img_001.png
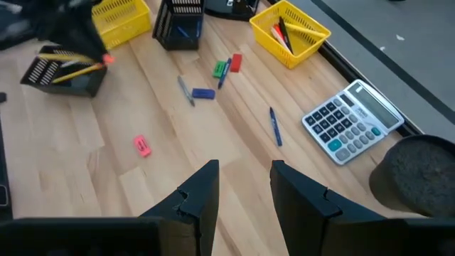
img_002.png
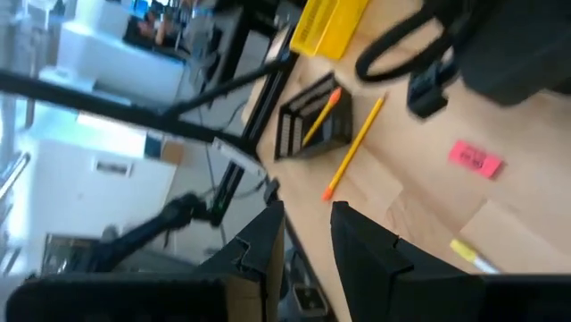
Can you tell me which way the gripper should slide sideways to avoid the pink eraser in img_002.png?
left

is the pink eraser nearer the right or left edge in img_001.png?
left

